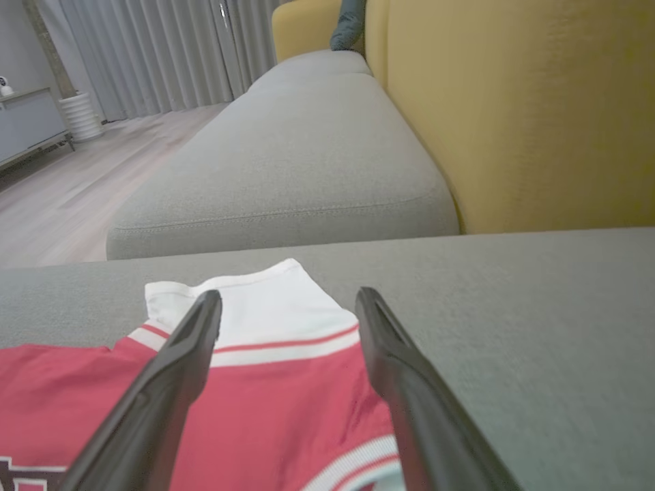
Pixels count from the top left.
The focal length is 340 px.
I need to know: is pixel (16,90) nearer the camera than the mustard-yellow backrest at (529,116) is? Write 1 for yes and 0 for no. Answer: 0
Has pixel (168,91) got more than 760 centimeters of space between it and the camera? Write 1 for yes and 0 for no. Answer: 0
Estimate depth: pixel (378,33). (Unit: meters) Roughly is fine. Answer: 1.48 meters
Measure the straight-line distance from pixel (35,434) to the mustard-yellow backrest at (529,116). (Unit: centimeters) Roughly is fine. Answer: 48 centimeters
